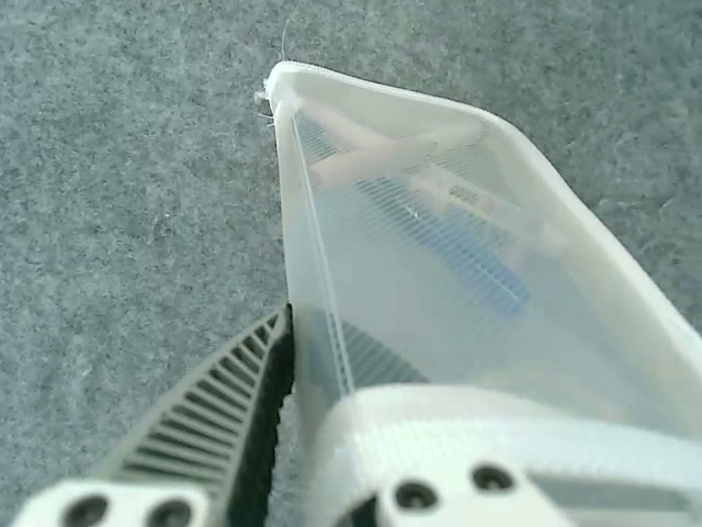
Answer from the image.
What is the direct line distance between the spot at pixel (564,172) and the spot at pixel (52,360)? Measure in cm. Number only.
27.0
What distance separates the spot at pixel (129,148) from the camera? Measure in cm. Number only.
23.0
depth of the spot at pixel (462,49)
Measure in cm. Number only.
25.5
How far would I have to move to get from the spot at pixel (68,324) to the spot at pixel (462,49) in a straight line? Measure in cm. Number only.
23.3
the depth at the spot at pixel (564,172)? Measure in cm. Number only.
26.5
